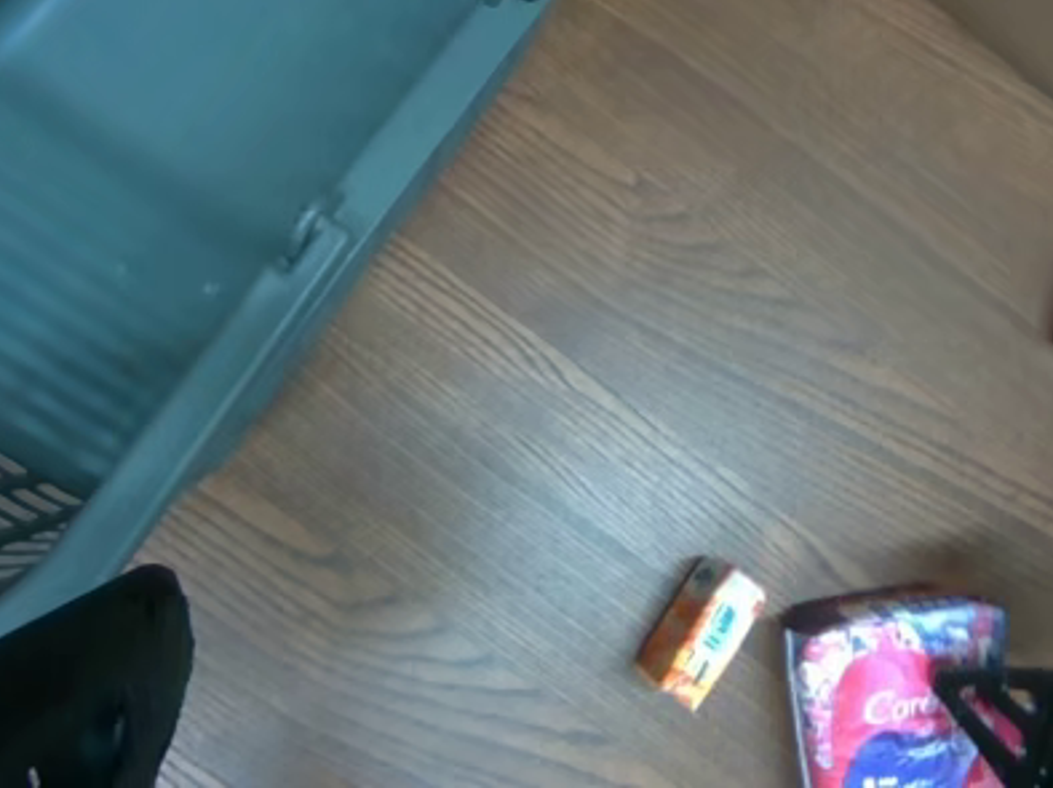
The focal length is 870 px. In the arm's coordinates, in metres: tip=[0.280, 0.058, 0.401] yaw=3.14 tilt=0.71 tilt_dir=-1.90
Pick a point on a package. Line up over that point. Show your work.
Package: at (706, 623)
Where the gripper would land: (430, 517)
Offset right in the image ≈ 0.146 m
Offset up in the image ≈ -0.054 m
Image right, in the arm's axes = (cos(yaw), sin(yaw)) = (cos(3.14), sin(3.14)) = (-1.000, 0.002)
Image up, in the arm's axes = (-sin(yaw), cos(yaw)) = (-0.002, -1.000)
Move = offset right × image right + offset up × image up = 0.146 × (-1.000, 0.002) + (-0.054) × (-0.002, -1.000) = (-0.146, 0.054) m
Target = tip + move = (0.280, 0.058) + (-0.146, 0.054) = (0.134, 0.112) m
Length of the move = √((-0.146)² + 0.054²) = 0.156 m
Lined up to begin with (within 0.02 m)? 0.156 ≥ 0.02, so no
